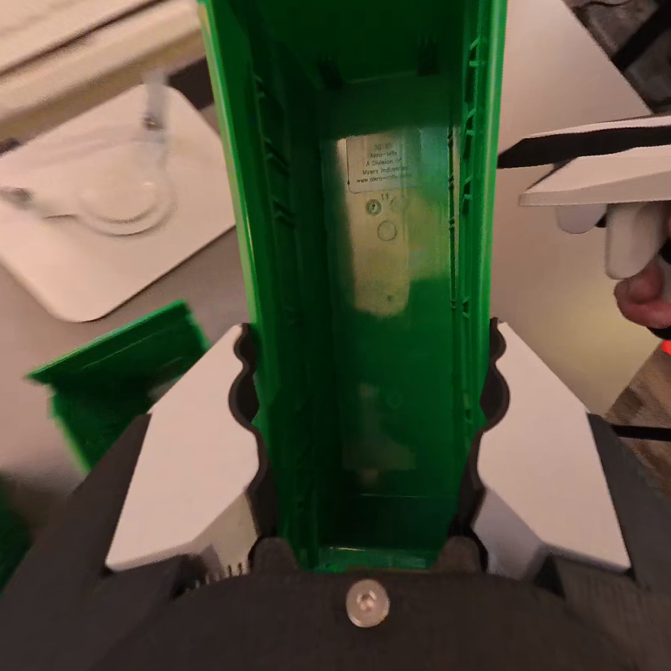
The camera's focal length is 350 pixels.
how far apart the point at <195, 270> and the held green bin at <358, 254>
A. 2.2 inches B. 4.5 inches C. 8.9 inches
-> C
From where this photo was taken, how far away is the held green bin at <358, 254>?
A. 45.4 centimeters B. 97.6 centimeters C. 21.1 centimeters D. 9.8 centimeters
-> C
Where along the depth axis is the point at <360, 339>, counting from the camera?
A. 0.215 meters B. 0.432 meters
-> A
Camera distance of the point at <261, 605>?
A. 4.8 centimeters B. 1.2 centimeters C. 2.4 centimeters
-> A
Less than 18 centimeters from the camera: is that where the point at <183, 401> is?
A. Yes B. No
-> A
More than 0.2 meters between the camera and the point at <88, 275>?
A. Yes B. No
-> A
